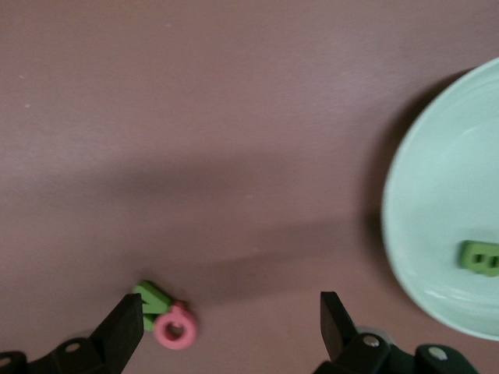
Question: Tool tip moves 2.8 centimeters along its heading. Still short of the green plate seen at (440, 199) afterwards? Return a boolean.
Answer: True

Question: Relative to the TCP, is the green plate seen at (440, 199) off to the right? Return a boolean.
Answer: True

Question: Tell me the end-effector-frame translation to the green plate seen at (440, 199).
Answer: 14.7 centimeters to the right / 4.6 centimeters up / 5.4 centimeters forward

